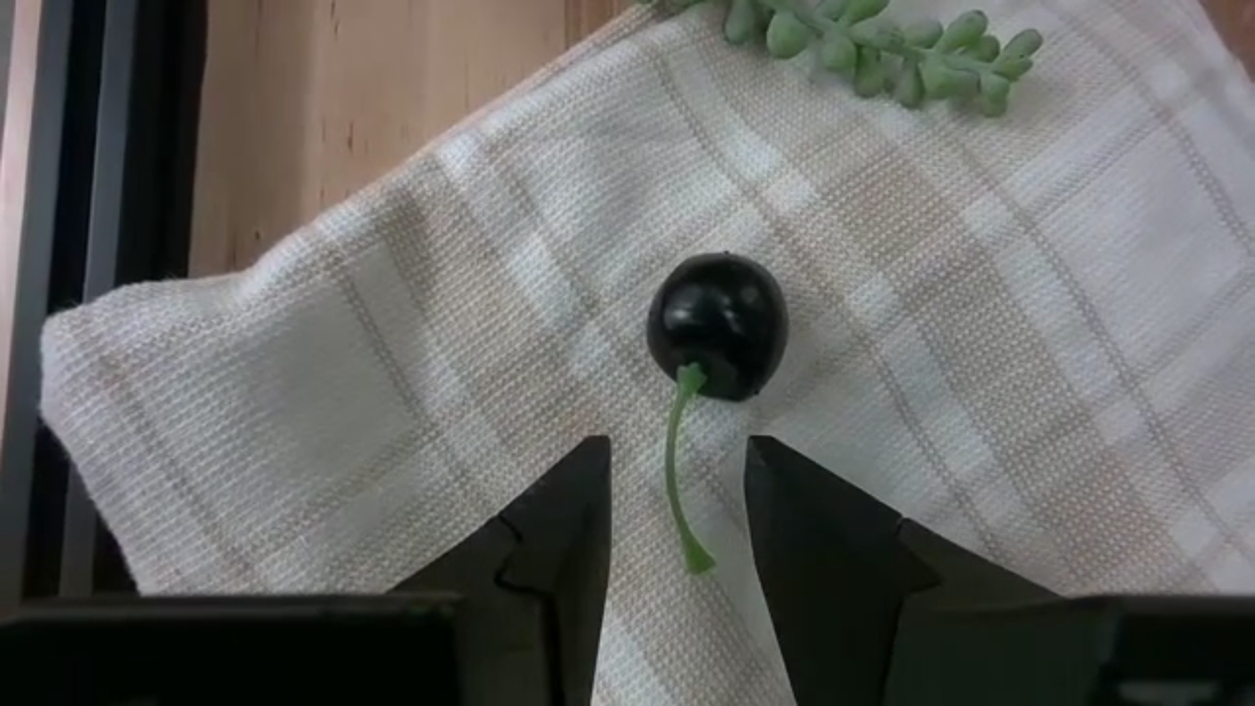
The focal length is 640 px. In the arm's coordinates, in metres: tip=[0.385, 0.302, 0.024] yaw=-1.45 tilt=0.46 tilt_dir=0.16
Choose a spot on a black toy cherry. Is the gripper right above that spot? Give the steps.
Black toy cherry: at (716, 322)
Where the gripper would land: (687, 466)
Offset right in the picture: about 0.004 m
Offset up in the picture: about 0.025 m
Picture right, in the arm's axes = (cos(yaw), sin(yaw)) = (cos(-1.45), sin(-1.45)) = (0.121, -0.993)
Picture up, in the arm's axes = (-sin(yaw), cos(yaw)) = (0.993, 0.121)
Move = offset right * picture right + offset up * picture up = 0.004 * (0.121, -0.993) + 0.025 * (0.993, 0.121) = (0.025, -0.001) m
New position = tip + move = (0.385, 0.302) + (0.025, -0.001) = (0.410, 0.301) m
Distance to move = sqrt(0.025^2 + (-0.001)^2) = 0.025 m
Lined up (within 0.02 m)? 0.025 >= 0.02, so no
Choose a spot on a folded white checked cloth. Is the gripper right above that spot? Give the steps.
Folded white checked cloth: at (393, 373)
Where the gripper would land: (687, 466)
Offset right in the picture: about -0.054 m
Offset up in the picture: about 0.018 m
Picture right, in the arm's axes = (cos(yaw), sin(yaw)) = (cos(-1.45), sin(-1.45)) = (0.121, -0.993)
Picture up, in the arm's axes = (-sin(yaw), cos(yaw)) = (0.993, 0.121)
Move = offset right * picture right + offset up * picture up = -0.054 * (0.121, -0.993) + 0.018 * (0.993, 0.121) = (0.011, 0.056) m
New position = tip + move = (0.385, 0.302) + (0.011, 0.056) = (0.396, 0.358) m
Distance to move = sqrt(0.011^2 + 0.056^2) = 0.057 m
Lined up (within 0.02 m)? 0.057 >= 0.02, so no
